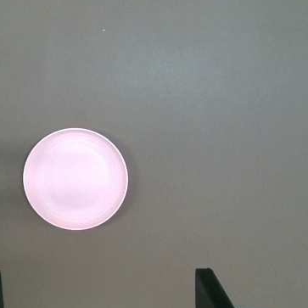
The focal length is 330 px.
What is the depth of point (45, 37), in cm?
60.6
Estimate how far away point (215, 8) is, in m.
0.610
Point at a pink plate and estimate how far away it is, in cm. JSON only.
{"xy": [75, 177], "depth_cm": 63.9}
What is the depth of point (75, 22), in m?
0.604
